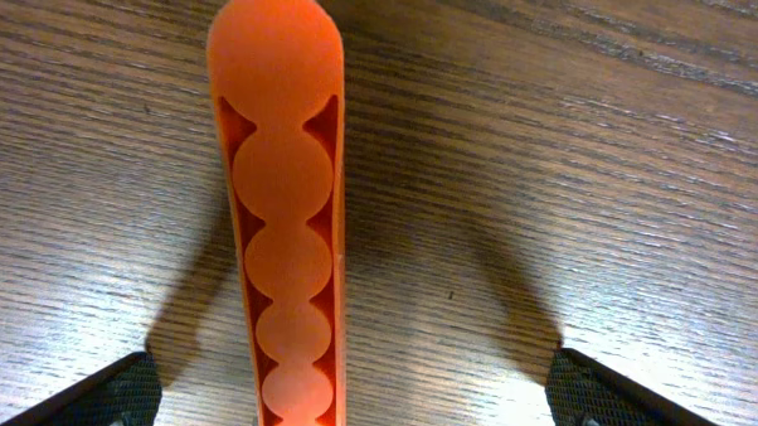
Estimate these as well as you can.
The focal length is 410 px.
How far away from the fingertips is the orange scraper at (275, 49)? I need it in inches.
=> 2.8in
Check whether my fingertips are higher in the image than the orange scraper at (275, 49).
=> no
